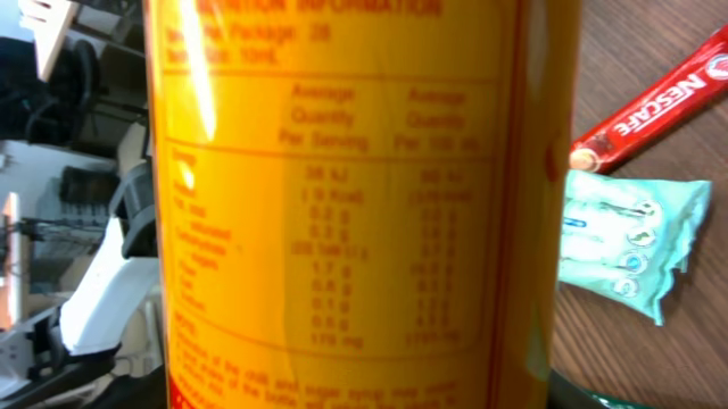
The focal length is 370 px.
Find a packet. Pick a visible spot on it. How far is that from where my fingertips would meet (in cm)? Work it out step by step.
Where the fingertips would meet: pixel (359, 338), depth ≈ 9.5 cm
Packet: pixel (633, 219), depth ≈ 21.0 cm
Ahead = object depth − fingertip depth = 21.0 − 9.5 = 11.5 cm
Right of the fingertips ≈ 15.7 cm
Down from the fingertips ≈ -2.5 cm
Distance = √(ahead² + right² + down²) = √(11.5² + 15.7² + (-2.5)²) = 19.6 cm
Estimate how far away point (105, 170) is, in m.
2.37
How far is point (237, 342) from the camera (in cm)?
5.4
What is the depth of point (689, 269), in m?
0.22
